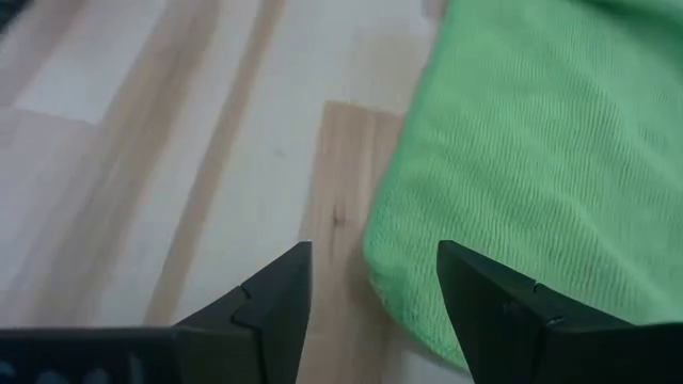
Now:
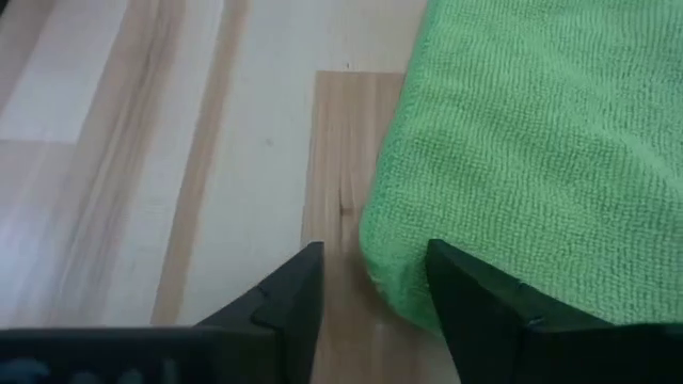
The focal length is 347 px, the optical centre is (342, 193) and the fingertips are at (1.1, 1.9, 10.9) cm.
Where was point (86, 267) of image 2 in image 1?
[93, 251]
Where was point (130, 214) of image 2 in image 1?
[141, 206]
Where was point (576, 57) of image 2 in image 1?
[537, 129]
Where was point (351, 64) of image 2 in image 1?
[356, 100]
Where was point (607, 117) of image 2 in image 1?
[557, 181]
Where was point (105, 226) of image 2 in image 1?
[115, 214]
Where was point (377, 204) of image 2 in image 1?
[375, 229]
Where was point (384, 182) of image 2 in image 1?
[381, 212]
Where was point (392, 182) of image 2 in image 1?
[387, 213]
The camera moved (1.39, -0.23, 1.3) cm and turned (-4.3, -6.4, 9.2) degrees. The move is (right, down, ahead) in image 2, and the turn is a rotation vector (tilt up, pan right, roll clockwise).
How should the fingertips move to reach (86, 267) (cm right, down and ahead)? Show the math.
Match in image 1: (93, 251)
Lens distortion: small
Corrected for the turn = (93, 251) rotated by (4.3, 6.4, -9.2) degrees = (159, 255)
Disparity in x = 159 - 86 = 73 px
Pixels from centre = 159 - 342 = -183 px
Depth = (focal length × move right - pixels from centre × move ahead) / disparity = (347 × 1.39 - (-183) × 1.3) / 73 = (482.33 - (-237.9)) / 73 = 720.23 / 73 = 9.9 cm
Right of the camera = (x - centre x) × depth / focal length = (86 - 342) × 9.9 / 347 = -7.3 cm
Down from the camera = (y - centre y) × depth / focal length = (267 - 193) × 9.9 / 347 = 2.1 cm
Offset = (right, down, depth) - fingertips = (-7.3, 2.1, 9.9) - (1.1, 1.9, 10.9) = (-8.4, 0.2, -1.0) cm
Between the fingers? no
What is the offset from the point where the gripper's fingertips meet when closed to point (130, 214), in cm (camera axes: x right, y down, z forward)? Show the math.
Match in image 1: (141, 206)
Lens distortion: small
Corrected for the turn = (141, 206) rotated by (4.3, 6.4, -9.2) degrees = (192, 207)
Disparity in x = 192 - 130 = 62 px
Pixels from centre = 192 - 342 = -150 px
Depth = (focal length × move right - pixels from centre × move ahead) / disparity = (347 × 1.39 - (-150) × 1.3) / 62 = (482.33 - (-195)) / 62 = 677.33 / 62 = 10.9 cm
Right of the camera = (x - centre x) × depth / focal length = (130 - 342) × 10.9 / 347 = -6.7 cm
Down from the camera = (y - centre y) × depth / focal length = (214 - 193) × 10.9 / 347 = 0.7 cm
Offset = (right, down, depth) - fingertips = (-6.7, 0.7, 10.9) - (1.1, 1.9, 10.9) = (-7.8, -1.2, 0.0) cm
Between the fingers? no
